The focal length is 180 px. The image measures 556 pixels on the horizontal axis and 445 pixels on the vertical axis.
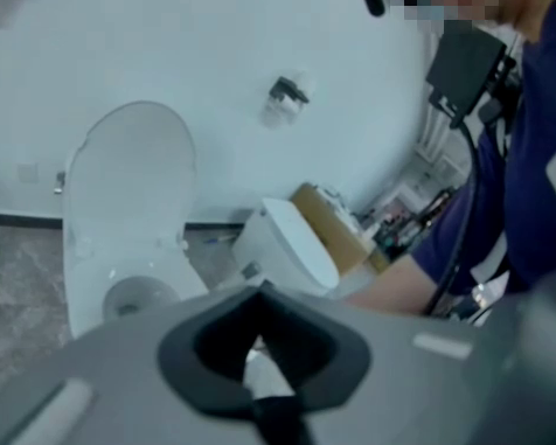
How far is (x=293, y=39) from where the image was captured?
512 mm

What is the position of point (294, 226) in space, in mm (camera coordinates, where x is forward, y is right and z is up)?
(1150, 110, -24)

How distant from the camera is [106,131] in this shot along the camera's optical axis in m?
0.236

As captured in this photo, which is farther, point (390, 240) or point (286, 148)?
point (390, 240)

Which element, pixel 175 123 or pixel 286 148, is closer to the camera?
pixel 175 123

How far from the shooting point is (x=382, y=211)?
192.15 inches

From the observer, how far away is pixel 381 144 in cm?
193.8

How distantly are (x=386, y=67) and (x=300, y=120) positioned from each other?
2.838ft

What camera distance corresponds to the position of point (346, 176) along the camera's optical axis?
2057mm

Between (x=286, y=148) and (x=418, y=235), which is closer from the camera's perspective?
(x=286, y=148)

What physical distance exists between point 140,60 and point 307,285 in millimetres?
1173

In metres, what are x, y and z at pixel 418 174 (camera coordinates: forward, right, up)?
(3.980, 3.761, 1.151)

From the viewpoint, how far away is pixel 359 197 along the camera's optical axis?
129.74 inches

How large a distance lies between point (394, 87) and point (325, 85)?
0.947m

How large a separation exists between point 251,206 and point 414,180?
4.842 meters

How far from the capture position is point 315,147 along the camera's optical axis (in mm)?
1238

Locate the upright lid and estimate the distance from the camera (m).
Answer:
[133, 175], 0.346 m

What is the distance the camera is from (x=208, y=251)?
1133 mm
